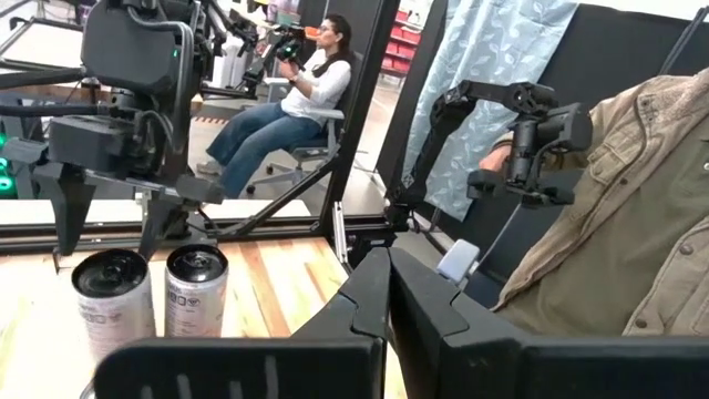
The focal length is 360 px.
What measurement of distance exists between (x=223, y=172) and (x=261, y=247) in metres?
1.625

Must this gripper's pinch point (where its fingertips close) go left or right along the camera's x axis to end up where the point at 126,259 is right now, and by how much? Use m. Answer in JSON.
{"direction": "left", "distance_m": 0.166}

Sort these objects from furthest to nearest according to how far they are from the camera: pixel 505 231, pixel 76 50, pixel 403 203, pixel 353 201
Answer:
1. pixel 353 201
2. pixel 76 50
3. pixel 505 231
4. pixel 403 203

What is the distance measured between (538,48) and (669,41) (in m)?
0.559

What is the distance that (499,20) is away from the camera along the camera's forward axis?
2.077 metres

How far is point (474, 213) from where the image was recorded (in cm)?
244.0

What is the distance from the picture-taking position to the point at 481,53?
2.171m

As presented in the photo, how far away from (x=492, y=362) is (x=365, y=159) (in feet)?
12.545

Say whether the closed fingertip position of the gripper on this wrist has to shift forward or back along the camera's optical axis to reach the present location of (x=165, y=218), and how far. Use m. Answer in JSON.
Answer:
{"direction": "forward", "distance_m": 0.230}

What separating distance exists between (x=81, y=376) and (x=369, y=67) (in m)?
0.713

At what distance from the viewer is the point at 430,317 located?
6.5cm

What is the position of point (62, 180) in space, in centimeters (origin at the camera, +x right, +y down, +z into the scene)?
(-26.4, -2.0, 31.8)

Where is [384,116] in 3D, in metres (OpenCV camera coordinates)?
(0.345, -1.050, 4.415)

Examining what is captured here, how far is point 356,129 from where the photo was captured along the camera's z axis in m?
0.812

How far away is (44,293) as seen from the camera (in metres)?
0.596

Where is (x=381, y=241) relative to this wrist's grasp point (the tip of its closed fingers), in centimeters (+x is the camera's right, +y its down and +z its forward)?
(6.3, 9.5, 95.3)

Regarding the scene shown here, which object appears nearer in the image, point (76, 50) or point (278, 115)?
point (76, 50)

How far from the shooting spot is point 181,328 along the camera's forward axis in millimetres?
343

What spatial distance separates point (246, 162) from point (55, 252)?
1.603 metres

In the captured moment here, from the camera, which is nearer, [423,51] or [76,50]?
[76,50]

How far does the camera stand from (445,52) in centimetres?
235.8

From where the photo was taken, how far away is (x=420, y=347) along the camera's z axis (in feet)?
0.237

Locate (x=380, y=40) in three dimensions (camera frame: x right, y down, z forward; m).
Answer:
(0.048, -0.326, 0.720)

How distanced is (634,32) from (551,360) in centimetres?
222.5

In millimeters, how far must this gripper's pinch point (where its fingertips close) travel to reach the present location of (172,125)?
296

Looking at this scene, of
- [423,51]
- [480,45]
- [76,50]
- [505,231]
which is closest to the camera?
[505,231]
